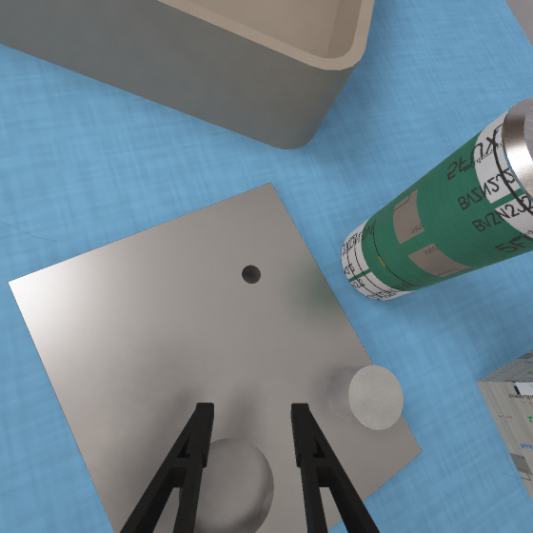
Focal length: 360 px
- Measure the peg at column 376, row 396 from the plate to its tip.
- 2.6 cm
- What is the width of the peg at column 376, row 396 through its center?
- 3.0 cm
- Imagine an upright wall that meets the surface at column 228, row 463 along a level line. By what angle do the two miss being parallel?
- 90 deg
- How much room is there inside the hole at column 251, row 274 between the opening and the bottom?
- 1.6 cm
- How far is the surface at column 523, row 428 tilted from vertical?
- 0 deg
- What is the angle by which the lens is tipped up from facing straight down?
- 22 deg
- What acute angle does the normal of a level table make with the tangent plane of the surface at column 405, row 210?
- 0 deg
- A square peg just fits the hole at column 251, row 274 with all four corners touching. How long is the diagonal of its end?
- 1.1 cm
